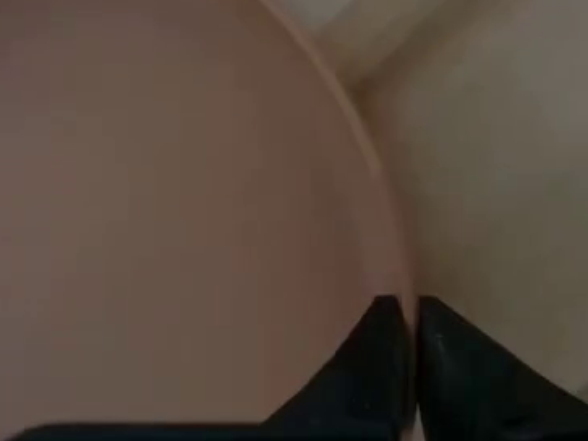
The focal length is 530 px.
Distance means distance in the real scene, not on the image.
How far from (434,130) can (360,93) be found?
0.056ft

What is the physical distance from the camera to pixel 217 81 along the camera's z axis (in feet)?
0.374

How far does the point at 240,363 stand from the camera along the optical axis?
0.121 metres

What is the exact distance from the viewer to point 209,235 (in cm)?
11.9

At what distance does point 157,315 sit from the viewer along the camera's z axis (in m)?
0.126

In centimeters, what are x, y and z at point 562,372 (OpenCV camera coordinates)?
(5.7, 3.2, 10.3)

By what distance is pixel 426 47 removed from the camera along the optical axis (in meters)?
0.102

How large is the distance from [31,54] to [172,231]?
1.98 inches

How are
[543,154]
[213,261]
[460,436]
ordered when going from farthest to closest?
[213,261], [543,154], [460,436]

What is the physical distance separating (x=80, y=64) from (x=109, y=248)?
41 millimetres

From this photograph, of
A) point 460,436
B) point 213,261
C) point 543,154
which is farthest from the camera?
point 213,261

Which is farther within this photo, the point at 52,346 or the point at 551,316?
the point at 52,346

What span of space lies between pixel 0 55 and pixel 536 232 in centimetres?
12.4

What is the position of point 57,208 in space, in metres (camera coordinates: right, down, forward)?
(-0.055, -0.003, 0.131)

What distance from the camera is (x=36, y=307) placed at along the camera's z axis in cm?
13.7

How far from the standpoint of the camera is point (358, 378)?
0.068 metres

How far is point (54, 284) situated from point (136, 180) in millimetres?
35

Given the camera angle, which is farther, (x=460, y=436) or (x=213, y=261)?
(x=213, y=261)

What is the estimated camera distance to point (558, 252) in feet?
0.329

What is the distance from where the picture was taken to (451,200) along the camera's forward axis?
10.5 centimetres

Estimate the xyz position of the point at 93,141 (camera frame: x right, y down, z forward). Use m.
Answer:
(-0.044, -0.018, 0.125)

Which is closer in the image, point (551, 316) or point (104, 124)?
point (551, 316)

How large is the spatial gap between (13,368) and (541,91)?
0.141 metres
